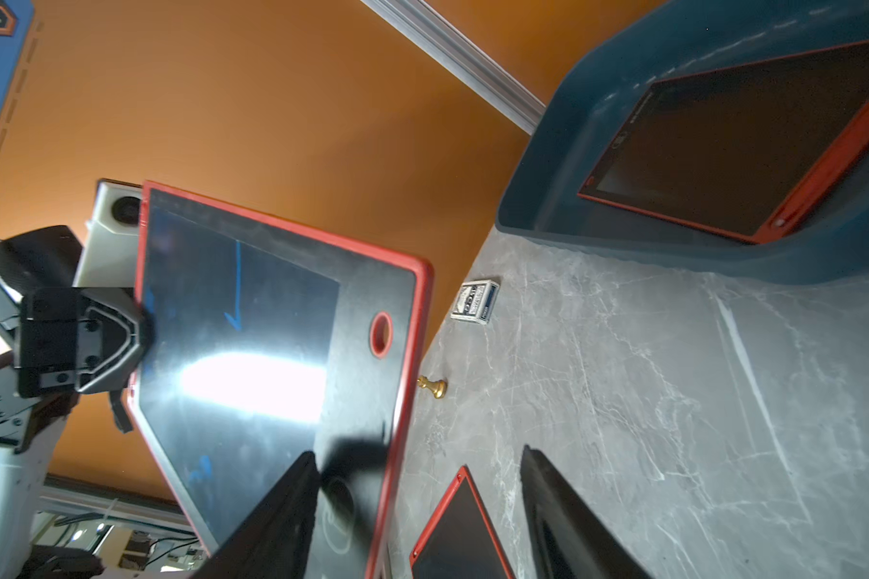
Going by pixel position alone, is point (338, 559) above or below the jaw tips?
below
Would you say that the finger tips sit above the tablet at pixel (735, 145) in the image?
no
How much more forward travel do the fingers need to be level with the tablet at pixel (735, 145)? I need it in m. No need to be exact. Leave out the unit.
0.23
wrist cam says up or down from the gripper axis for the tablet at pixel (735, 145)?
up
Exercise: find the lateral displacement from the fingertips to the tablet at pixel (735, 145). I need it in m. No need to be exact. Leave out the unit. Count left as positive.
-0.26
